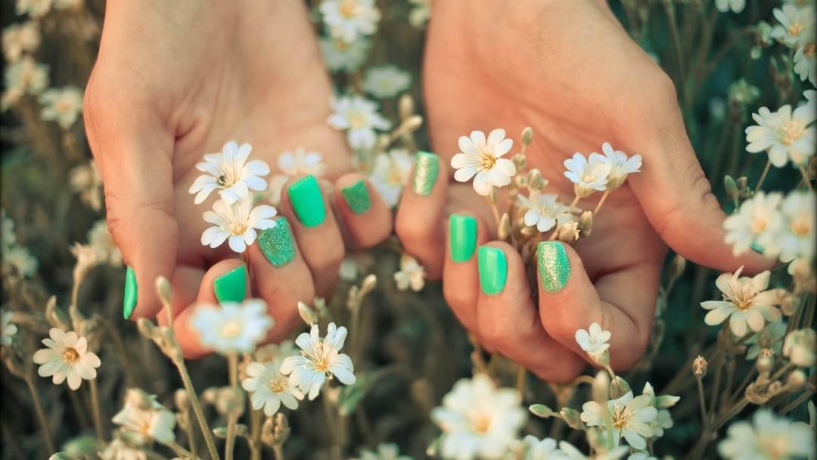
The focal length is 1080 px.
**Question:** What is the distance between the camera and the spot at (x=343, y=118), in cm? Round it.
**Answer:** It's 40 centimetres away.

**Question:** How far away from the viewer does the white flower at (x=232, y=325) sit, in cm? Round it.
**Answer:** Somewhere near 27 centimetres.

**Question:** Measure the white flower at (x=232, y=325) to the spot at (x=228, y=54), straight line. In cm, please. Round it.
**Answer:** It's about 15 centimetres.

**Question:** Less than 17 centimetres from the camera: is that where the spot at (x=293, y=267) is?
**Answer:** no

